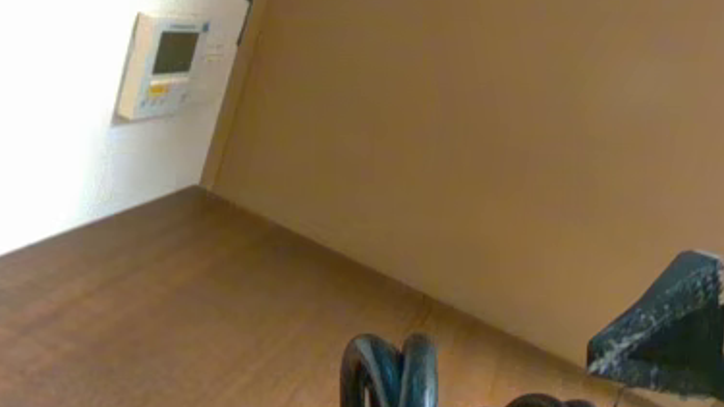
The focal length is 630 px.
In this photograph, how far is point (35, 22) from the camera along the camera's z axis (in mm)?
591

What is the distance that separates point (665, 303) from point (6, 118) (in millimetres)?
586

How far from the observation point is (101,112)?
0.73 meters

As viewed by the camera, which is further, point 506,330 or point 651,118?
point 506,330

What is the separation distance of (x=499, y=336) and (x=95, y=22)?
635 millimetres

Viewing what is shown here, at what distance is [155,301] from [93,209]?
172 millimetres

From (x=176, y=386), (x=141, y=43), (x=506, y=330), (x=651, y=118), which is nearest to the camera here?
(x=176, y=386)

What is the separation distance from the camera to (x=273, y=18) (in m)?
0.93

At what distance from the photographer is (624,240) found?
82.3cm

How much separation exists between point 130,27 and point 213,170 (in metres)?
0.33

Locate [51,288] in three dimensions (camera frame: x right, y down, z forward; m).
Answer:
(-0.307, 0.085, 0.651)

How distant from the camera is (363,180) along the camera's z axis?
93.2 cm

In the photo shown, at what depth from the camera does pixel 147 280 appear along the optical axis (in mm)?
722

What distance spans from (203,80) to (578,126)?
0.51m

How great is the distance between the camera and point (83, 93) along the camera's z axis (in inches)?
27.12

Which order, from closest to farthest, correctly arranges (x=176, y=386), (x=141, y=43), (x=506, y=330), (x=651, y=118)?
1. (x=176, y=386)
2. (x=141, y=43)
3. (x=651, y=118)
4. (x=506, y=330)

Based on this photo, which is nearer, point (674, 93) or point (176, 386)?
point (176, 386)

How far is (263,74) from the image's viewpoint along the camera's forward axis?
95.3 cm

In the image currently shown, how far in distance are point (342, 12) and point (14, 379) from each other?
0.60 meters

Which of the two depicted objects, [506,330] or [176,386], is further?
[506,330]

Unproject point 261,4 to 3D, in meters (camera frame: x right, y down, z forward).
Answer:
(-0.141, -0.286, 0.931)

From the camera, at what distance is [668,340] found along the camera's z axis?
0.26 meters

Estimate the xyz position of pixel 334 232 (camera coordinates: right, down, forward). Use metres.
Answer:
(-0.038, 0.045, 0.966)
